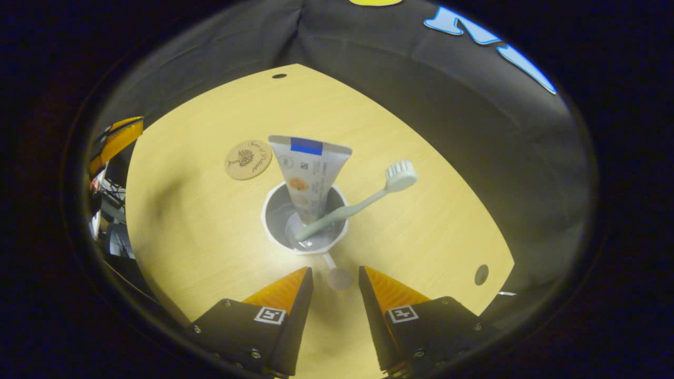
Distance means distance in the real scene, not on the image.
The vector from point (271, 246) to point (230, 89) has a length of 58 cm.
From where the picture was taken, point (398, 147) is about 30 cm away.
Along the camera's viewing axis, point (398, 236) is 23 cm out.
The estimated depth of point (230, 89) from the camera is 37 cm.
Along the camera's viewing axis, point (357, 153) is 28 cm out.
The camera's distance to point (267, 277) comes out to 19 cm.
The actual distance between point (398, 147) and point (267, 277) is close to 33 cm.
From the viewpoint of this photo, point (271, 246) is 21 cm away.
